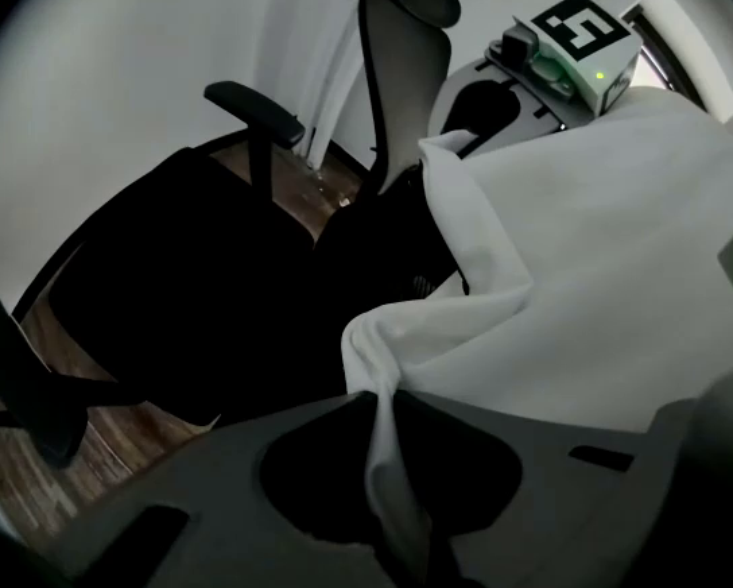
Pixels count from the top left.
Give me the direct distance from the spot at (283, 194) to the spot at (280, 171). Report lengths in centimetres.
18.8 centimeters

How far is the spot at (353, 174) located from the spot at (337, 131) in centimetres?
29.8 centimeters

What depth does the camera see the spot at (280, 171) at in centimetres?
103.4 centimeters

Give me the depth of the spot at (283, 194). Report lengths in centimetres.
99.2 centimeters

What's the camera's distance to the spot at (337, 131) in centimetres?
108.0 centimeters

